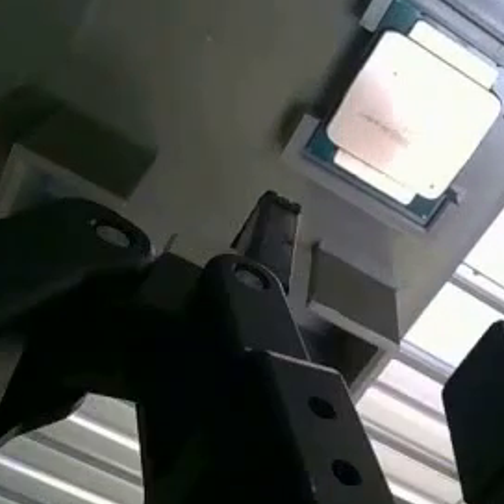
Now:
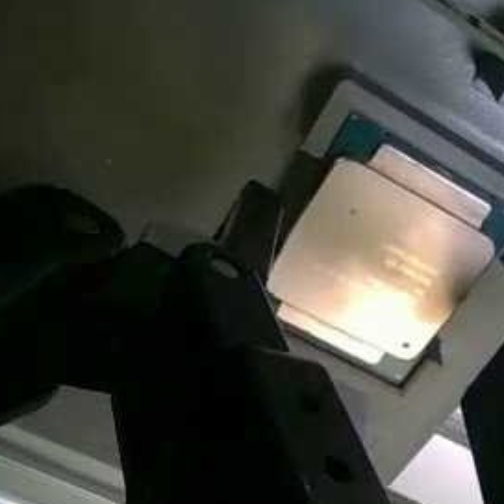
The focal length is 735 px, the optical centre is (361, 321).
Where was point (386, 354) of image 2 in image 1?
[416, 195]
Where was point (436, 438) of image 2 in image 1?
[448, 285]
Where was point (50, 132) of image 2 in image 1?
[167, 13]
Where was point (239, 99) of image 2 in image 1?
out of view
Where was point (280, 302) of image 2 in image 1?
[337, 150]
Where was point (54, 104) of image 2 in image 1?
out of view
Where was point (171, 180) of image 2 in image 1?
[255, 54]
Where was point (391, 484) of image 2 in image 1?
[412, 329]
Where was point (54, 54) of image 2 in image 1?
out of view
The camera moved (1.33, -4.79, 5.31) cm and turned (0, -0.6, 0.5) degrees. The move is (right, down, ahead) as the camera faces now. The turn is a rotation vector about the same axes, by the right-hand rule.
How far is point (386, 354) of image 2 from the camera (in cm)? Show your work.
Same point in image 1: (416, 195)
Lens distortion: small
Corrected for the turn = (416, 195) rotated by (0, 0.6, -0.5) degrees = (423, 194)
Parallax in y = 194 − 354 = -160 px
Pixels from centre = 194 − 321 = -127 px
Depth = (focal length × move down − pixels from centre × move ahead) ÷ parallax = (735 × (-4.79) − (-127) × 5.31) ÷ (-160) = (-3520.65 − (-674.37)) ÷ (-160) = -2846.28 ÷ (-160) = 17.8 cm
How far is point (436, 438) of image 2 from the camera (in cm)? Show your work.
Same point in image 1: (448, 285)
Lens distortion: small
Corrected for the turn = (448, 285) rotated by (0, 0.6, -0.5) degrees = (455, 284)
Parallax in y = 284 − 438 = -154 px
Pixels from centre = 284 − 321 = -37 px
Depth = (focal length × move down − pixels from centre × move ahead) ÷ parallax = (735 × (-4.79) − (-37) × 5.31) ÷ (-154) = (-3520.65 − (-196.47)) ÷ (-154) = -3324.18 ÷ (-154) = 21.6 cm
